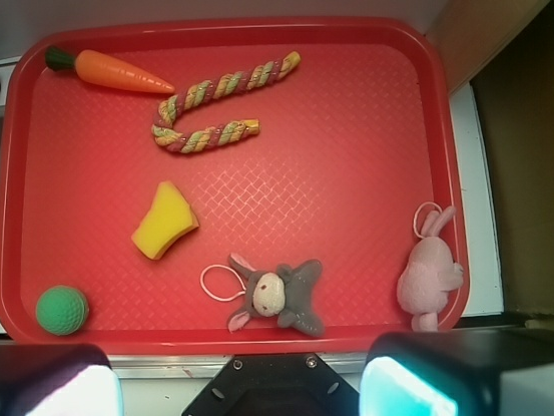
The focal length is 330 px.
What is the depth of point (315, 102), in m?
0.362
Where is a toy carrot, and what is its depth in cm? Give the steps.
Location: (114, 70)
Opposite edges: (105, 85), (113, 57)
Apparent size = sqrt((113 - 105)^2 + (85 - 57)^2) = 29 px
Physical size: about 3.2 cm
Depth = focal length * physical size / apparent size = 330 * 3.2 / 29 = 36.4 cm
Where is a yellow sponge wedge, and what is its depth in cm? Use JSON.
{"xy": [163, 221], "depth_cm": 31.4}
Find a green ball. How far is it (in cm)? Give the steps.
Location: (61, 309)
Opposite edges: (36, 310), (88, 310)
Apparent size = 88 - 36 = 52 px
Physical size: about 4.6 cm
Depth = focal length * physical size / apparent size = 330 * 4.6 / 52 = 29.2 cm
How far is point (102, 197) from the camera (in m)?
0.347
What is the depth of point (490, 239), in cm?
35.7
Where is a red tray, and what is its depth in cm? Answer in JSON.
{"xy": [15, 200], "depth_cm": 33.8}
